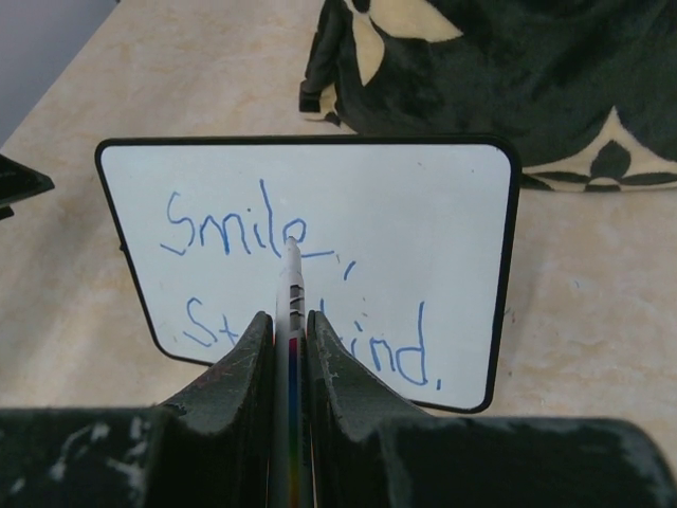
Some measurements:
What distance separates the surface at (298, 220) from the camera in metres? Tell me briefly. Around 0.313 metres.
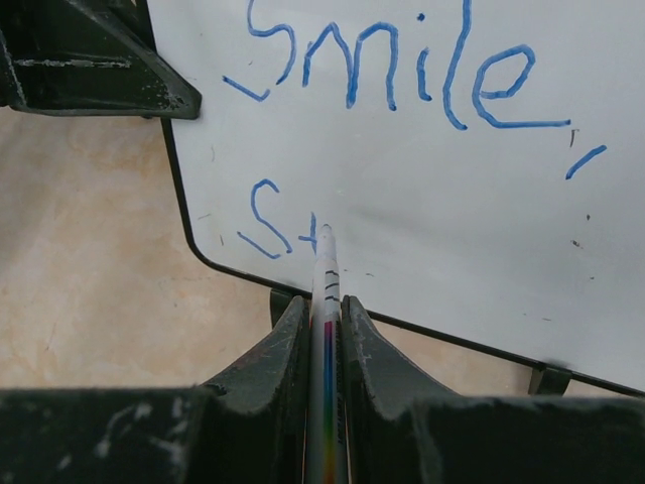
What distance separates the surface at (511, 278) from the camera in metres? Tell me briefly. Around 0.211 metres.
